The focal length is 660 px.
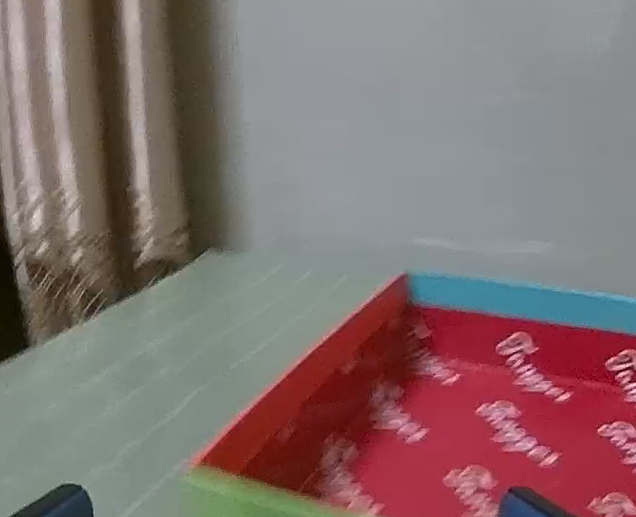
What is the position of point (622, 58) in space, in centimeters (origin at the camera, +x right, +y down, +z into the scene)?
(26.0, -17.7, 50.6)

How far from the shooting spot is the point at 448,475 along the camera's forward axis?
28.9 cm

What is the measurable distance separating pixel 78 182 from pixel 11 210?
0.376 ft

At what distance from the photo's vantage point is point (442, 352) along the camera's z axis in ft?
1.321

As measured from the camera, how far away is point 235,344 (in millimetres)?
451

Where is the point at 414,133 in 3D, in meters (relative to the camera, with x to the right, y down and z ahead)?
(0.090, -0.119, 0.611)

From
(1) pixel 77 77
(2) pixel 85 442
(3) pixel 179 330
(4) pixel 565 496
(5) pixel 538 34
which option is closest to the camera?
(4) pixel 565 496

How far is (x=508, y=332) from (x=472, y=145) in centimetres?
25.5

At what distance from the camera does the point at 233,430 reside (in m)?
0.231

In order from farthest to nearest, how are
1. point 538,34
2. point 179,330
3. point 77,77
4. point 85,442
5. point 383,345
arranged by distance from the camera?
1. point 77,77
2. point 538,34
3. point 179,330
4. point 383,345
5. point 85,442

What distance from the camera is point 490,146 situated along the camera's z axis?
1.904 feet

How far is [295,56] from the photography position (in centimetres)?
64.4

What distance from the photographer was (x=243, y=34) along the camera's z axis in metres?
0.664

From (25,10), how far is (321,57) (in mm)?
307

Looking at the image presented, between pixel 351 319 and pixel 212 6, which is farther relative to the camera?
pixel 212 6

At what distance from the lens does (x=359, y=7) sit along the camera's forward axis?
602 millimetres

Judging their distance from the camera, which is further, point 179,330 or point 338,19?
point 338,19

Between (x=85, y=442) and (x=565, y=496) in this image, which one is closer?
(x=565, y=496)

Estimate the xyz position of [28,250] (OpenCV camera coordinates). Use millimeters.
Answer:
(-312, -15, 665)

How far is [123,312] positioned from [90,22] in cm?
30.2

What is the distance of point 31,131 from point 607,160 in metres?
0.553

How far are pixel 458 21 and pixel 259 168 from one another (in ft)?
0.849

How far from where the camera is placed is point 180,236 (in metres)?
0.691
